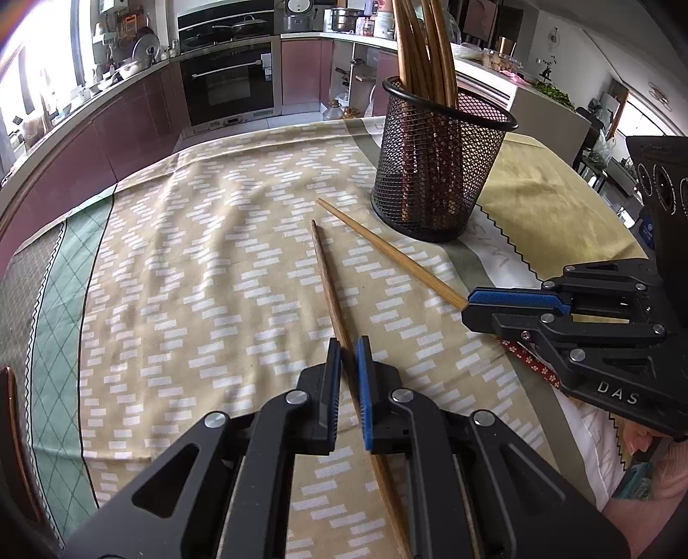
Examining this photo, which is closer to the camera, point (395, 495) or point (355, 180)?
point (395, 495)

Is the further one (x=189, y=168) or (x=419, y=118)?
(x=189, y=168)

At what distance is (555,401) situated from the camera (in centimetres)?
11.7

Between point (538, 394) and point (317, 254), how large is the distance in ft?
0.554

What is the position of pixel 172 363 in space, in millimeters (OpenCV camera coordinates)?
(-97, 48, 118)

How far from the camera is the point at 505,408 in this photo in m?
0.117

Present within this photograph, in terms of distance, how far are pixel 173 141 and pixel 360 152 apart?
2096 millimetres

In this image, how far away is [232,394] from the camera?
11.5 cm

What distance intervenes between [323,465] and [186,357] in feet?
0.299

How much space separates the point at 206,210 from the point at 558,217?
364mm

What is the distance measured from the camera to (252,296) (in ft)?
0.488

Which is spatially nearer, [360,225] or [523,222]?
[360,225]

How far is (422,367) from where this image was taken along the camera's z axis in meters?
0.131

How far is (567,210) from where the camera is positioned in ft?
0.795

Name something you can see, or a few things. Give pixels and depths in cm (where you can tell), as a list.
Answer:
- darker chopstick [331,296]: 15.0 cm
- patterned tablecloth [193,267]: 15.6 cm
- mesh holder [438,168]

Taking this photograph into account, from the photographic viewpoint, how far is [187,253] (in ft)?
0.534

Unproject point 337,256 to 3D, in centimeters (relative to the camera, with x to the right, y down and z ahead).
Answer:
(-0.6, -1.4, 17.0)

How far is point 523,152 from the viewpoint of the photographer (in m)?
0.322
